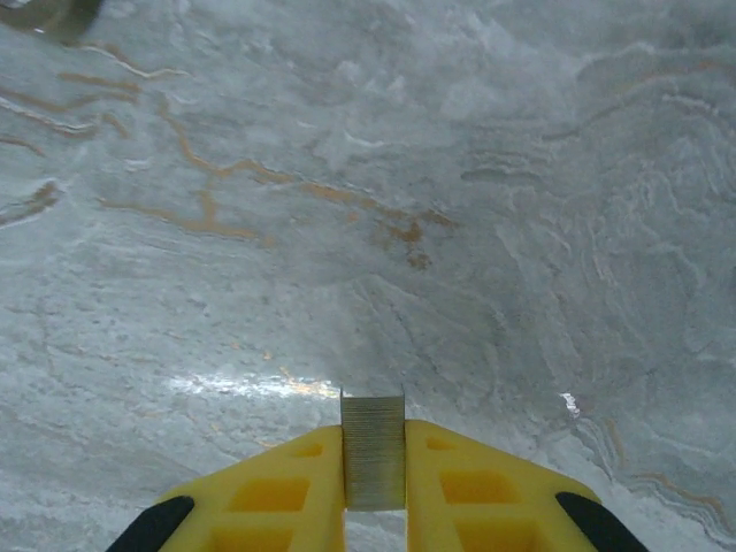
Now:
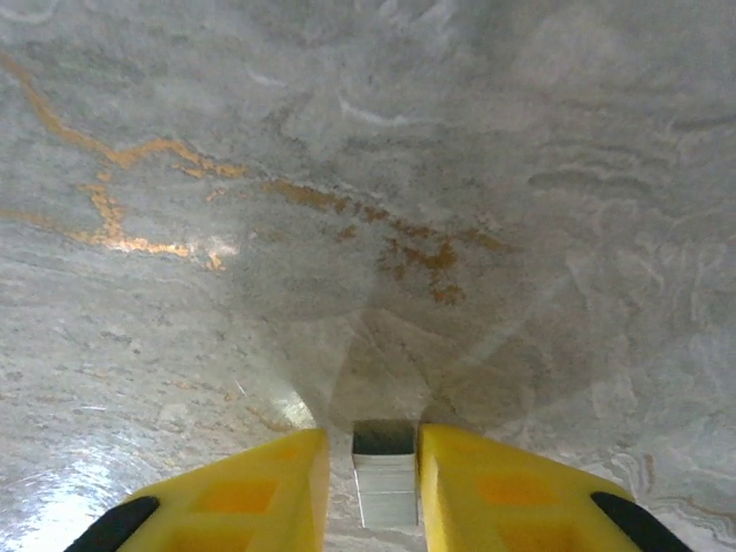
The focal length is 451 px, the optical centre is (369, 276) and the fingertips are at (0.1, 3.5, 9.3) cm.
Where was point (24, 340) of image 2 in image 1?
[136, 307]
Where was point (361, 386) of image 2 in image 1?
[363, 345]
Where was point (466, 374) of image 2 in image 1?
[441, 332]
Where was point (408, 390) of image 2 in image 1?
[398, 348]
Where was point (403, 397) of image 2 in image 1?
[394, 355]
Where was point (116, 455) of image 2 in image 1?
[176, 419]
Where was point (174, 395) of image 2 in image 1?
[227, 355]
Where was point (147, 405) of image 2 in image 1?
[207, 365]
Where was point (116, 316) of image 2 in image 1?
[199, 286]
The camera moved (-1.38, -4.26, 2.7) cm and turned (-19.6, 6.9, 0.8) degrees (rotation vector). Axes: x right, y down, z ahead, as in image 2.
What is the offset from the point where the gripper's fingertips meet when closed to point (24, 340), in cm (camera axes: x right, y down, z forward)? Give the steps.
Match in image 1: (136, 307)
Lens distortion: small
With the camera's turn undone = (136, 307) rotated by (19.6, -6.9, -0.8) degrees = (51, 150)
Parallax in y = 150 - 340 = -190 px
Pixels from centre = 150 - 276 = -126 px
Depth = (focal length * move down - pixels from centre * move ahead) / parallax = (451 * (-4.26) - (-126) * 2.7) / (-190) = (-1921.26 - (-340.2)) / (-190) = -1581.06 / (-190) = 8.3 cm
Right of the camera = (x - centre x) * depth / focal length = (24 - 369) * 8.3 / 451 = -6.3 cm
Down from the camera = (y - centre y) * depth / focal length = (340 - 276) * 8.3 / 451 = 1.2 cm
From the fingertips = (right, down, depth) - fingertips = (-6.3, 1.2, 8.3) - (0.1, 3.5, 9.3) = (-6.4, -2.3, -1.0) cm
Is that point where the fingertips would close? no
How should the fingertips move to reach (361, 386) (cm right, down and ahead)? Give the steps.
Match in image 1: (363, 345)
Lens distortion: small
With the camera's turn undone = (363, 345) rotated by (19.6, -6.9, -0.8) degrees = (307, 189)
Parallax in y = 189 - 386 = -197 px
Pixels from centre = 189 - 276 = -87 px
Depth = (focal length * move down - pixels from centre * move ahead) / parallax = (451 * (-4.26) - (-87) * 2.7) / (-197) = (-1921.26 - (-234.9)) / (-197) = -1686.36 / (-197) = 8.6 cm
Right of the camera = (x - centre x) * depth / focal length = (361 - 369) * 8.6 / 451 = -0.2 cm
Down from the camera = (y - centre y) * depth / focal length = (386 - 276) * 8.6 / 451 = 2.1 cm
From the fingertips = (right, down, depth) - fingertips = (-0.2, 2.1, 8.6) - (0.1, 3.5, 9.3) = (-0.3, -1.4, -0.7) cm
Is that point where the fingertips would close? maybe
